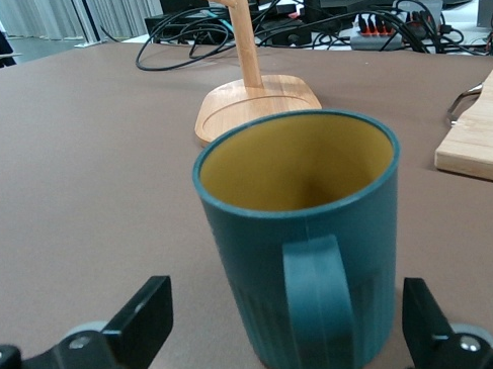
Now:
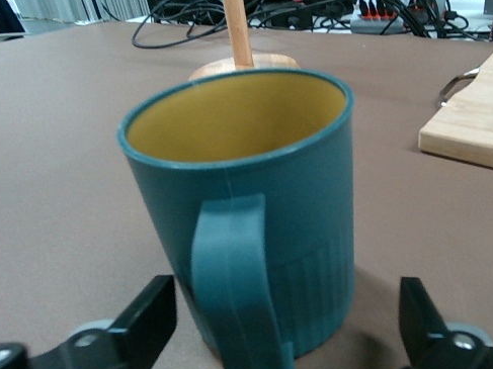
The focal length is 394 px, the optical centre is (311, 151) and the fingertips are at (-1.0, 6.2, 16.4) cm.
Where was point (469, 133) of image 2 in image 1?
[482, 152]
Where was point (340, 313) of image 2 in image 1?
[386, 331]
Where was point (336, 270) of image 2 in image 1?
[385, 294]
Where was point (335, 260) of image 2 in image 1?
[385, 285]
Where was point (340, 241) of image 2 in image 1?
[389, 268]
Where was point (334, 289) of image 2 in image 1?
[383, 311]
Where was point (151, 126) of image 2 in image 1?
[213, 170]
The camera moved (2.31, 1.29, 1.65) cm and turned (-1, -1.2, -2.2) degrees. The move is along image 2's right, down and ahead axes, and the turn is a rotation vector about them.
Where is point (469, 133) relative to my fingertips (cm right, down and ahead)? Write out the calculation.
In image 1: (482, 152)
Lens distortion: small
With the camera's turn undone = (482, 152) rotated by (1, 1.2, 2.2) degrees = (492, 152)
Shift in x = 492 - 469 = 23 px
Pixels from centre = 492 - 311 = 181 px
Depth = (focal length · move right - pixels from centre · move ahead) / shift = (394 · 2.31 - 181 · 1.65) / 23 = (910.14 - 298.65) / 23 = 611.49 / 23 = 26.6 cm
Right of the camera = (x - centre x) · depth / focal length = (469 - 311) · 26.6 / 394 = 10.7 cm
Down from the camera = (y - centre y) · depth / focal length = (133 - 151) · 26.6 / 394 = -1.2 cm
From the fingertips = (right, down, depth) - fingertips = (10.7, -1.2, 26.6) - (-1.0, 6.2, 16.4) = (11.7, -7.4, 10.2) cm
Would the fingertips close on that exact spot? no
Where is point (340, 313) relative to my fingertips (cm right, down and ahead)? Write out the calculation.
In image 1: (386, 331)
Lens distortion: small
With the camera's turn undone = (386, 331) rotated by (1, 1.2, 2.2) degrees = (387, 326)
Shift in x = 387 - 340 = 47 px
Pixels from centre = 387 - 311 = 76 px
Depth = (focal length · move right - pixels from centre · move ahead) / shift = (394 · 2.31 - 76 · 1.65) / 47 = (910.14 - 125.4) / 47 = 784.74 / 47 = 16.7 cm
Right of the camera = (x - centre x) · depth / focal length = (340 - 311) · 16.7 / 394 = 1.2 cm
Down from the camera = (y - centre y) · depth / focal length = (313 - 151) · 16.7 / 394 = 6.9 cm
From the fingertips = (right, down, depth) - fingertips = (1.2, 6.9, 16.7) - (-1.0, 6.2, 16.4) = (2.2, 0.7, 0.3) cm
Would the fingertips close on that exact spot? maybe
